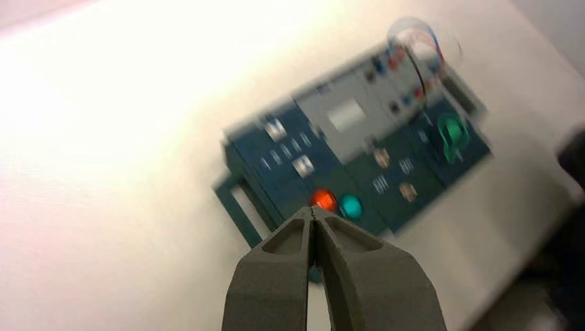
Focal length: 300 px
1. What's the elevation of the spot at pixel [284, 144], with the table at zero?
~8.7 cm
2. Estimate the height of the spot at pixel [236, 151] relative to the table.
~8.7 cm
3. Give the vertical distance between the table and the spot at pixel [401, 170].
~8.7 cm
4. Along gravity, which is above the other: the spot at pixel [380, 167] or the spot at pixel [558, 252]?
the spot at pixel [380, 167]
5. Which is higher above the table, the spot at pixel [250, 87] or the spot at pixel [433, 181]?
the spot at pixel [433, 181]
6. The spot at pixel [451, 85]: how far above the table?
~7.9 cm
